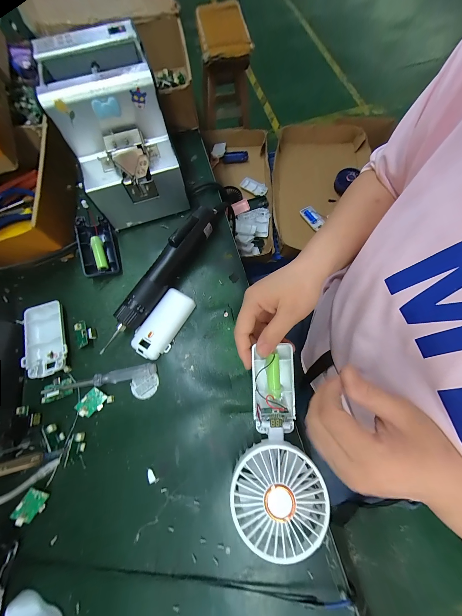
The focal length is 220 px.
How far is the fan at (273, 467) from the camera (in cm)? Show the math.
Edges: (253, 345), (304, 559)
Actual span across the view ~ 22.2 cm
Span in the image = sqrt((304 - 253)**2 + (559 - 345)**2) = 220 px
Distance from the camera = focal length * actual span / span in the image = 220 * 22.2 / 220 = 22.2 cm
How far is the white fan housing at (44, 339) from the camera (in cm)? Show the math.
Edges: (36, 305), (46, 377)
Actual span across the view ~ 9.4 cm
Span in the image = sqrt((46 - 36)**2 + (377 - 305)**2) = 73 px
Distance from the camera = focal length * actual span / span in the image = 220 * 9.4 / 73 = 28.3 cm
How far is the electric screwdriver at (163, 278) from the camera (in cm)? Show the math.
Edges: (211, 208), (100, 354)
Actual span across the view ~ 24.8 cm
Span in the image = sqrt((211 - 100)**2 + (354 - 208)**2) = 183 px
Distance from the camera = focal length * actual span / span in the image = 220 * 24.8 / 183 = 29.8 cm
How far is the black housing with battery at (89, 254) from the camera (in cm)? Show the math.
Edges: (83, 218), (93, 278)
Actual span across the view ~ 8.9 cm
Span in the image = sqrt((93 - 83)**2 + (278 - 218)**2) = 61 px
Distance from the camera = focal length * actual span / span in the image = 220 * 8.9 / 61 = 32.1 cm
